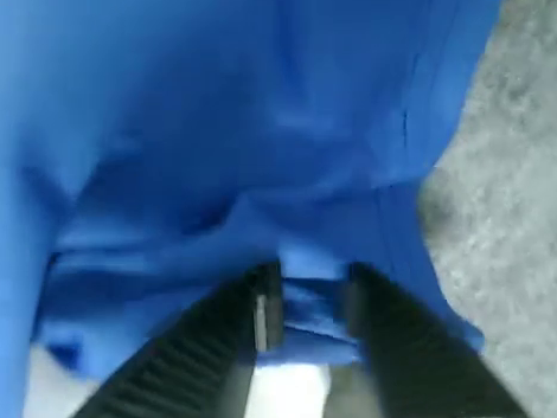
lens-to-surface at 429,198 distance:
162 millimeters.
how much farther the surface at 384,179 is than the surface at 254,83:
21 millimeters.
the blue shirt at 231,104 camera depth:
122 millimeters.
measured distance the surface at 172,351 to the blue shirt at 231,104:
55 millimeters.
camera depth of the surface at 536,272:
174 millimeters.
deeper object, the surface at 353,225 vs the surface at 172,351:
The surface at 353,225.
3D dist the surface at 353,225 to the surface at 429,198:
39 millimeters.
